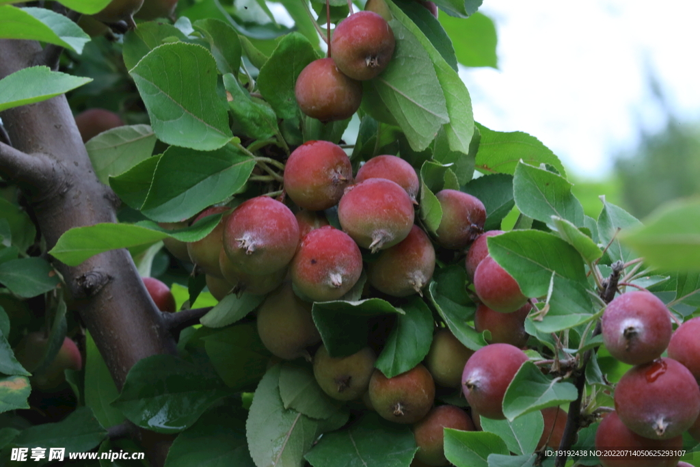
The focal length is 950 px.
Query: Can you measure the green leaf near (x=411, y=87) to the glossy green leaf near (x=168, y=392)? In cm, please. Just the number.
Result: 22.7
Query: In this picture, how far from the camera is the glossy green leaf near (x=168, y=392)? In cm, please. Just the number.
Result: 55.5
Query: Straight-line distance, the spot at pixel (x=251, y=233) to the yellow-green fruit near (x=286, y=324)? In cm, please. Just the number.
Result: 5.9
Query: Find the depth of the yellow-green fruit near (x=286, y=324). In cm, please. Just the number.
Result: 50.0
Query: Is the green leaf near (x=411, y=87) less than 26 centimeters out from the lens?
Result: no
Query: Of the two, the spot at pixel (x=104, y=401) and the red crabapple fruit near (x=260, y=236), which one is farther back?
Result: spot at pixel (x=104, y=401)
